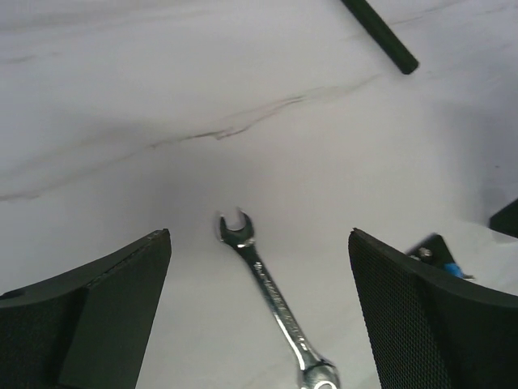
Query: Sideways distance, fingertips to the wrench (m)?
Result: right by 0.049
